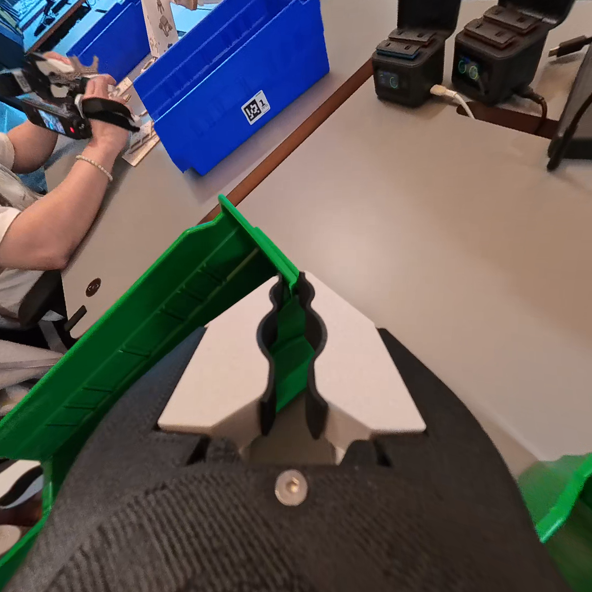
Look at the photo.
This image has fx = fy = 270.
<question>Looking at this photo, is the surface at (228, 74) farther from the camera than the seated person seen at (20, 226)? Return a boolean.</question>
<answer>False</answer>
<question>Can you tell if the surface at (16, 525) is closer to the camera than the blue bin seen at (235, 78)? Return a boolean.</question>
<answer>True</answer>
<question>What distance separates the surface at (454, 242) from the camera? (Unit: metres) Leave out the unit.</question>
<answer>0.257</answer>
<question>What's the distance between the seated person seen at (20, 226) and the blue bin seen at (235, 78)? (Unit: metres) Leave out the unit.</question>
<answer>0.444</answer>
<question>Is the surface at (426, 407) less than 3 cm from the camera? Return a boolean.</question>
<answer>False</answer>
